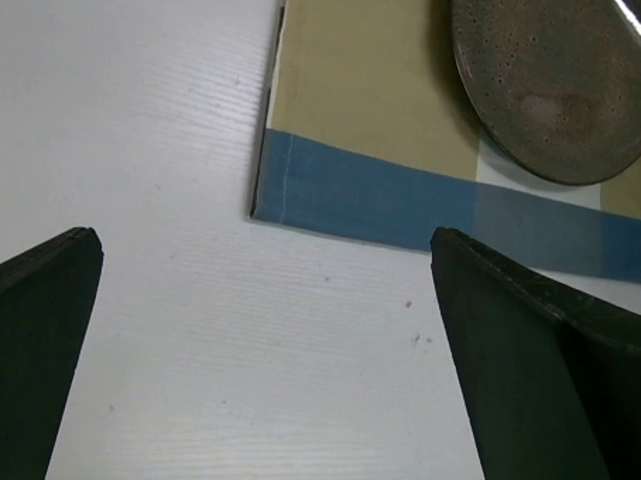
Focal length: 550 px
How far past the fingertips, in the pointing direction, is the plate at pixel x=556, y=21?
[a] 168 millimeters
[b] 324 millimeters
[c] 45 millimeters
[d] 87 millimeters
b
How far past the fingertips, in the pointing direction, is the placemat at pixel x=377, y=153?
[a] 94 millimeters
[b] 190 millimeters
b
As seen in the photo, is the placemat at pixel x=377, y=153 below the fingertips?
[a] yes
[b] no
b
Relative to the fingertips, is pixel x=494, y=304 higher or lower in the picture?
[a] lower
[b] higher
a
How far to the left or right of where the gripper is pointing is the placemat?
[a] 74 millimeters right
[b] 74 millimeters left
a
